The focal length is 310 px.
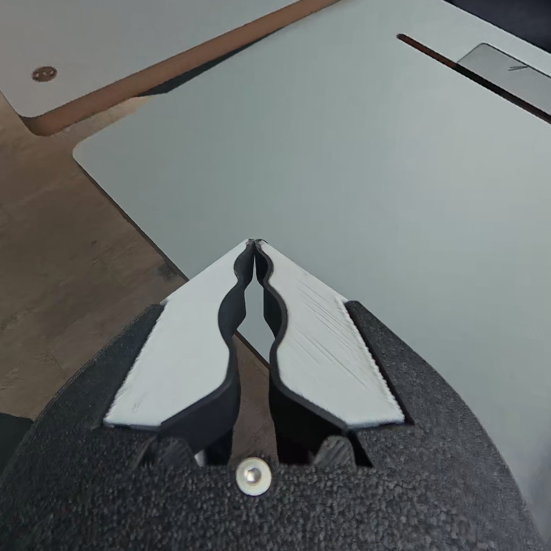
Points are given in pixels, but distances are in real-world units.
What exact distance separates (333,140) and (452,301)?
27.5 cm

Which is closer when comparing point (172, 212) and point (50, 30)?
point (172, 212)

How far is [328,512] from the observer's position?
48 mm

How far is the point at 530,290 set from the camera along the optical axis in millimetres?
394

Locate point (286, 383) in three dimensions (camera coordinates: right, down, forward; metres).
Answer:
(0.002, 0.025, 0.072)

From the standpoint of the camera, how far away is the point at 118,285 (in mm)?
1093

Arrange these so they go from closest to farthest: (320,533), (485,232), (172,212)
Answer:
(320,533), (172,212), (485,232)

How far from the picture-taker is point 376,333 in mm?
88

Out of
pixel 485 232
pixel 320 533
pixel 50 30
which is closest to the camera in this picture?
pixel 320 533

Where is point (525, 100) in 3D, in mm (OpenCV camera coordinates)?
(408, -288, 542)

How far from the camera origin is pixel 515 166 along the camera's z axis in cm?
47.8

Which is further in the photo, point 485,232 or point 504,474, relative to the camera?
point 485,232

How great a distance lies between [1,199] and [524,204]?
163.0 centimetres

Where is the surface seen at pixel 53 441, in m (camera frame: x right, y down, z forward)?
(-0.043, 0.032, 0.058)

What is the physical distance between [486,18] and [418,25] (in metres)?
0.70

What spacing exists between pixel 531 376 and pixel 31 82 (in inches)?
28.85

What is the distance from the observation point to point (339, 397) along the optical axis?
7.0 centimetres

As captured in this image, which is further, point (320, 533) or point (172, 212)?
point (172, 212)

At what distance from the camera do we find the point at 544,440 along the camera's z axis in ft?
1.06

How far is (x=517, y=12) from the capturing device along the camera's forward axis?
1.10 meters

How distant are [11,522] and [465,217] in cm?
49.5

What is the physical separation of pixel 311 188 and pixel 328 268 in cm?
12.2

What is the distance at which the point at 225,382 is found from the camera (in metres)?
0.07
